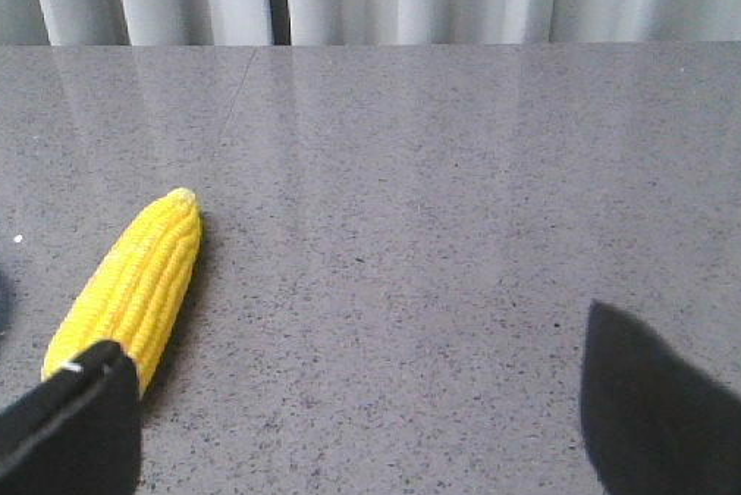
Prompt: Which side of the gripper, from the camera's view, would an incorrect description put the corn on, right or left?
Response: right

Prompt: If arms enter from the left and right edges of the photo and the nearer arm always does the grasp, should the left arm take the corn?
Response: yes

